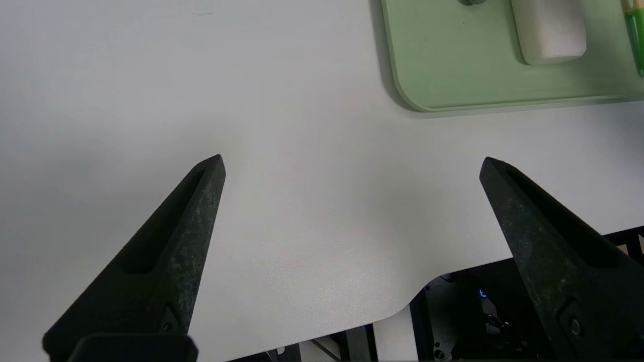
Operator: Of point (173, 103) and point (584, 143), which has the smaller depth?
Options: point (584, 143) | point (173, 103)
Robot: point (173, 103)
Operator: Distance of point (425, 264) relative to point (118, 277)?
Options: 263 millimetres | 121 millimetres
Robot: 263 millimetres
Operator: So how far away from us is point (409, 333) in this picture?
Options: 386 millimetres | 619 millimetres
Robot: 386 millimetres
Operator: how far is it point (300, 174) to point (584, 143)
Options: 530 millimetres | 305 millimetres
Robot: 305 millimetres
